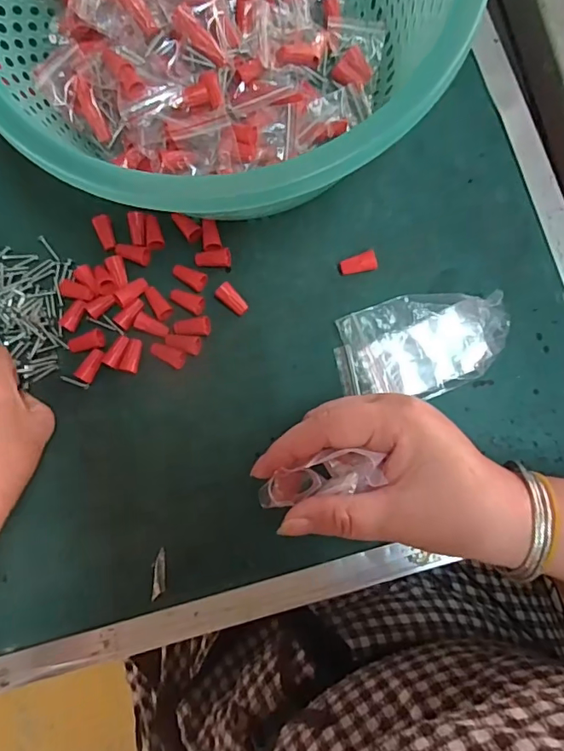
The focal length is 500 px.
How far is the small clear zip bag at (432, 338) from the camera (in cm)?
31.3
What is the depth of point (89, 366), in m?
0.324
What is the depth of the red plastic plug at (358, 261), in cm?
32.6
